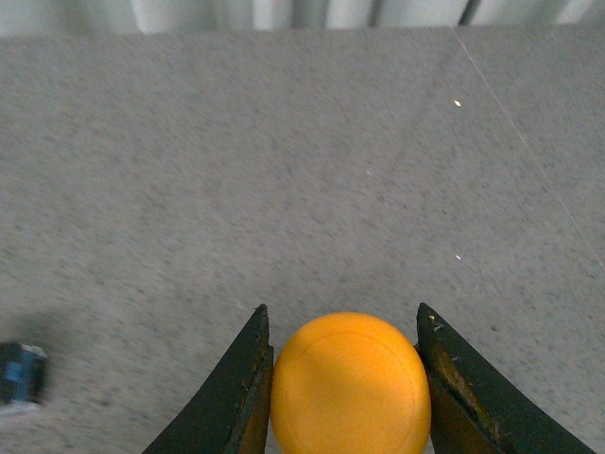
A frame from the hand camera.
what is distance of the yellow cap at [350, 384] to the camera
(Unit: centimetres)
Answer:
Roughly 7.8 cm
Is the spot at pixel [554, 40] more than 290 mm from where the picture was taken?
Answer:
Yes
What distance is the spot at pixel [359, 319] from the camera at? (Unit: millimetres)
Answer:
Roughly 87 mm
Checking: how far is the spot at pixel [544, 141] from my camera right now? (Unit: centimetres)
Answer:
Roughly 35.2 cm
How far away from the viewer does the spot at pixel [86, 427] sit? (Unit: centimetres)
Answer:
Roughly 19.4 cm
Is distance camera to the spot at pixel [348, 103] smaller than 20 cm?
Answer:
No
